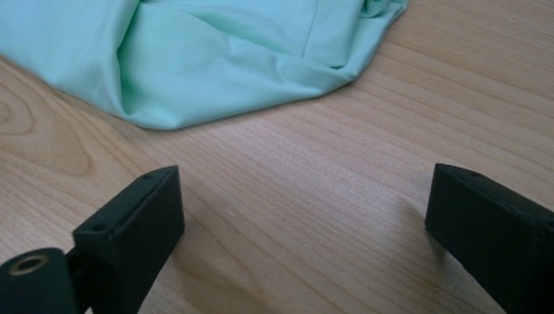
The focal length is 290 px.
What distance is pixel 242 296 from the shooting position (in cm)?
9.0

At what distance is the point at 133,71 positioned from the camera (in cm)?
12.4

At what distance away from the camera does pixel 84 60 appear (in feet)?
0.391

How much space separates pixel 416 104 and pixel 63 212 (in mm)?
148

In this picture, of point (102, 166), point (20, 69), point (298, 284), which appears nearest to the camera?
point (298, 284)

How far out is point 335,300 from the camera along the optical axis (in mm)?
89

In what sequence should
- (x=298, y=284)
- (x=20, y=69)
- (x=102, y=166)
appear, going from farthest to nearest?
(x=20, y=69) → (x=102, y=166) → (x=298, y=284)

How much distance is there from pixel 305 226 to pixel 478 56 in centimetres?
12.3

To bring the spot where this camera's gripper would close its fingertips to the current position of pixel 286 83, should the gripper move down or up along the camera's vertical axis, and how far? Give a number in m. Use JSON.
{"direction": "up", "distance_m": 0.038}

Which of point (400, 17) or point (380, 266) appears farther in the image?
point (400, 17)

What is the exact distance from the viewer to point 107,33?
120 millimetres

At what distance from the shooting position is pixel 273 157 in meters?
0.113

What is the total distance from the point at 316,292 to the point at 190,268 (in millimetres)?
42

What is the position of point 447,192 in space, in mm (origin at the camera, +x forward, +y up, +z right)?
(77, -10, 46)

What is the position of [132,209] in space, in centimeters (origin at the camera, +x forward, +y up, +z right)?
(6.0, -1.1, -3.1)

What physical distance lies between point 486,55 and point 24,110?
0.219 meters

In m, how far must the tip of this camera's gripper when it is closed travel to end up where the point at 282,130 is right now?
0.020

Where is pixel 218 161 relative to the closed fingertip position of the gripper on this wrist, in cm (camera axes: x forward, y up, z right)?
(0.0, 0.5, -3.2)

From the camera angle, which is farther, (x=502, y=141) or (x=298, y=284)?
(x=502, y=141)

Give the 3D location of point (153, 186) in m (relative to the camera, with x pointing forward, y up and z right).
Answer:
(0.070, -0.007, -0.030)

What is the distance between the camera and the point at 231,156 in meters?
0.114

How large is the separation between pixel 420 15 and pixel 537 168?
0.096 metres

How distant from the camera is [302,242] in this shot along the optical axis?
0.097 meters

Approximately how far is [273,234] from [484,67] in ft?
0.422

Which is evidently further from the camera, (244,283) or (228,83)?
(228,83)

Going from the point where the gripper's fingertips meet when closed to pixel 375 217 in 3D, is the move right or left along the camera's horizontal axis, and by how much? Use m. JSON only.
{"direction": "right", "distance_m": 0.027}

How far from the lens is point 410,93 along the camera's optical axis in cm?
12.8
